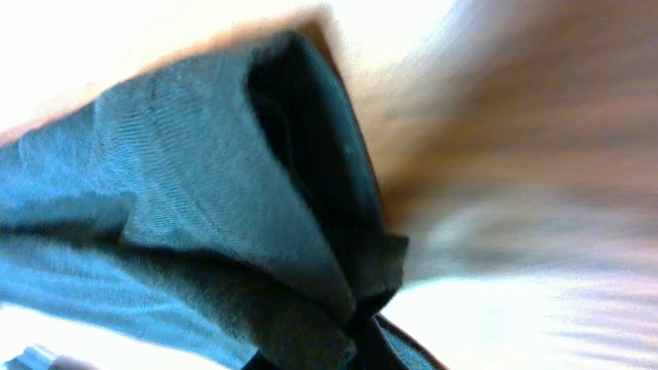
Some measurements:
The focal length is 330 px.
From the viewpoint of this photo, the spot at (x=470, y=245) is 7.3 centimeters away.
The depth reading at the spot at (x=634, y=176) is 5.2 centimeters.
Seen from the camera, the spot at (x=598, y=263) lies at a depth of 6.4 centimeters.
